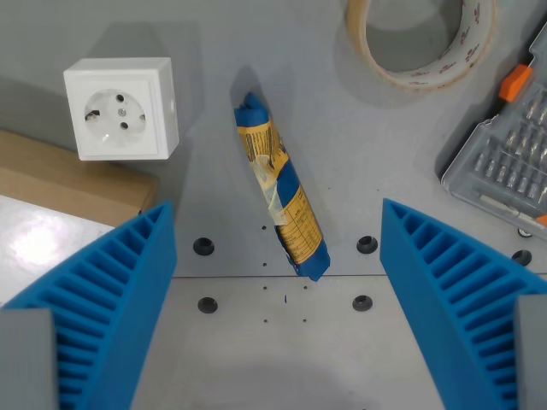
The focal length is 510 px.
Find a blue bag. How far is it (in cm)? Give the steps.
Pixel: (279, 188)
Edge pixels: (242, 102), (319, 279)
Apparent size = sqrt((319 - 242)^2 + (279 - 102)^2) = 193 px
Physical size ≈ 15.1 cm
Distance = focal length * physical size / apparent size = 510 * 15.1 / 193 = 39.9 cm
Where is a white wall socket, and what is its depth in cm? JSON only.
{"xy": [123, 108], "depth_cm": 35.9}
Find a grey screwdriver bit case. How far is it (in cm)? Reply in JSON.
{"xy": [504, 158], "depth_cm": 39.1}
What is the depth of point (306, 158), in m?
0.408
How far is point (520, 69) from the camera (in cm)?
37.1
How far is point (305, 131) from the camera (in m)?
0.398
